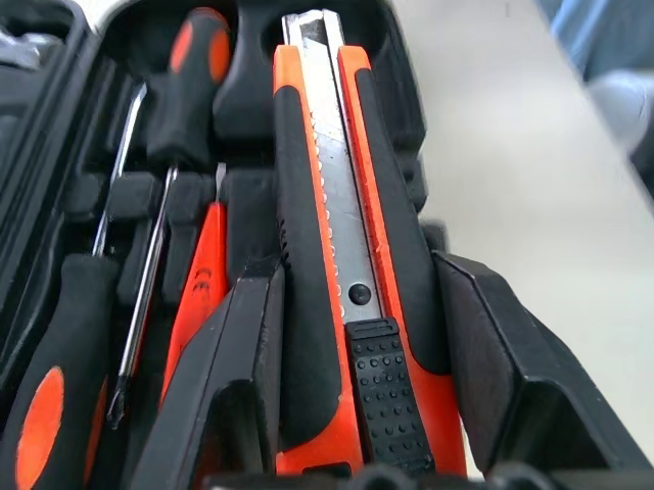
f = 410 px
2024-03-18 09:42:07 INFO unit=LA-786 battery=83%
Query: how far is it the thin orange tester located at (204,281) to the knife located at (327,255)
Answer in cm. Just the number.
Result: 5.6
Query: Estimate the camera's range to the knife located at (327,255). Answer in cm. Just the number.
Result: 9.2
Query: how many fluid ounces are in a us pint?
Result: 16 us fluid ounces
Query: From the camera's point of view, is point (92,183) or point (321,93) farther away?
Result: point (92,183)
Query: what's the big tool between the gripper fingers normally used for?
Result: cutting things like cardboard or paper
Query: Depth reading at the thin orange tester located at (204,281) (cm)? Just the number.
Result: 13.1
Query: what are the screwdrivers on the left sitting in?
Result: they're sitting in a black molded tool case.
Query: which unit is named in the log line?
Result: LA-786
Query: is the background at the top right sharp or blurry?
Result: it's blurry, with no fine detail showing.
